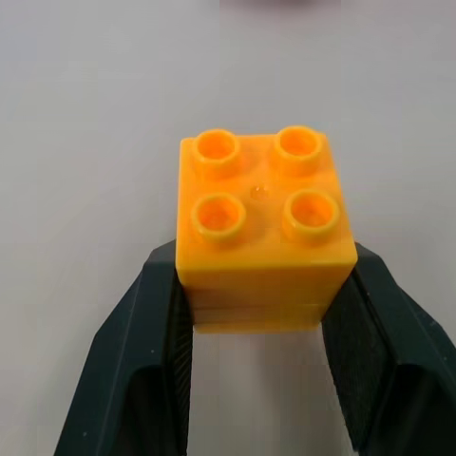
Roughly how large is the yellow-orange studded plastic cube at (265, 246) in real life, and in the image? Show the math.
True size ≈ 4.6 cm
Opposite edges: (261, 135), (269, 331)
Size in the image = √((269 − 261)² + (331 − 135)²) = 196 px
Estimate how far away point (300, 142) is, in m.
0.079
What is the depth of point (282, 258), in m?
0.068
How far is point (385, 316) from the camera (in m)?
0.062
